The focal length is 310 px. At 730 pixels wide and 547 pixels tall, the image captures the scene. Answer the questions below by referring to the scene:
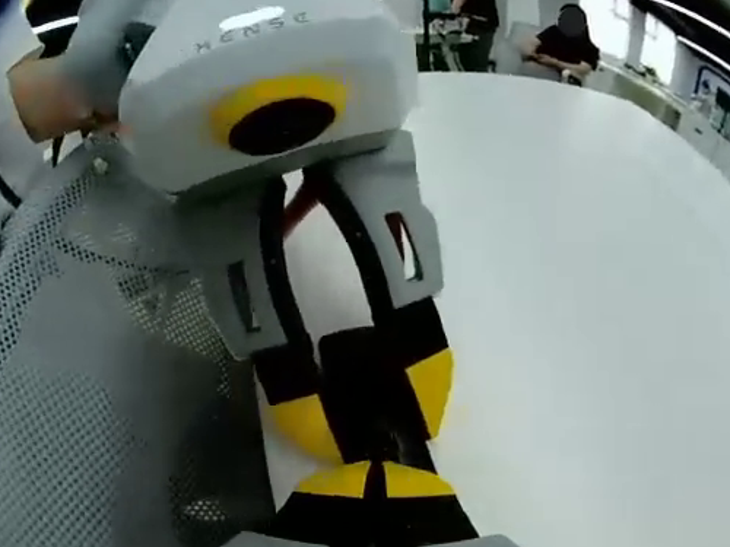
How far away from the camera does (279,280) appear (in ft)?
0.395

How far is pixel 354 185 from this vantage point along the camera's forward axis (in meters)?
0.111

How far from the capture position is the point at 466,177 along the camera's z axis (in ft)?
0.933

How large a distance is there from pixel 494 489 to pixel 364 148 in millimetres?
165

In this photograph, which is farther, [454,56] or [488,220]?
[454,56]

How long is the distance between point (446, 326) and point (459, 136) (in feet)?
0.910

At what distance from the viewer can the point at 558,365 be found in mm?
153

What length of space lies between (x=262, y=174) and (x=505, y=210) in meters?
0.219

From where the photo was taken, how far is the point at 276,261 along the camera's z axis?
12.0 cm

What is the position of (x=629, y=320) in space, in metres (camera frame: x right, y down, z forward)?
(0.197, 0.027, 0.163)

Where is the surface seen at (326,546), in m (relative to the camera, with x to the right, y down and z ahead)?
(-0.009, 0.061, 0.049)

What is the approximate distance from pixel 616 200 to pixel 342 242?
309mm

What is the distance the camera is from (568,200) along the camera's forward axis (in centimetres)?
25.5

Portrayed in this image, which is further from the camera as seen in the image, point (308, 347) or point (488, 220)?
point (488, 220)

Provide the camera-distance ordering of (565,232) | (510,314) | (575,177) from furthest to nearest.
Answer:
1. (575,177)
2. (565,232)
3. (510,314)

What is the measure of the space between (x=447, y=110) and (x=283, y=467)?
48.9 cm

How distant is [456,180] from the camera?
0.281 m

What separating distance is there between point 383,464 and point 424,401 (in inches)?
1.70

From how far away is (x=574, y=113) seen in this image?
448mm

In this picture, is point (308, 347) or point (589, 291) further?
point (589, 291)

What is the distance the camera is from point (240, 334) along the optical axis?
0.114m

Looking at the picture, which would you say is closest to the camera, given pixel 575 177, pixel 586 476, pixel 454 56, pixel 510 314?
pixel 586 476

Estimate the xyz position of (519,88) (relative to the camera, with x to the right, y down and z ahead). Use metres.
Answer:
(0.337, -0.432, 0.538)
